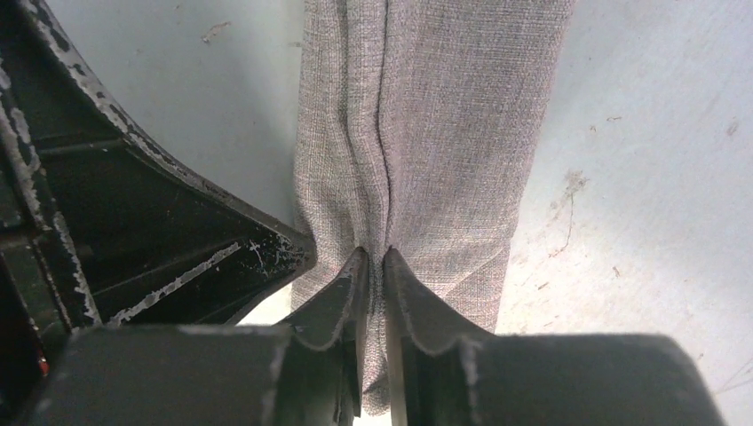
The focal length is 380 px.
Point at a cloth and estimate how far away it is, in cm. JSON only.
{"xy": [427, 70], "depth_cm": 13.1}
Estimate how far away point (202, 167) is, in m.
0.147
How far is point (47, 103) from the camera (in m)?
0.075
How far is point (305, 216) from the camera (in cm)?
15.0
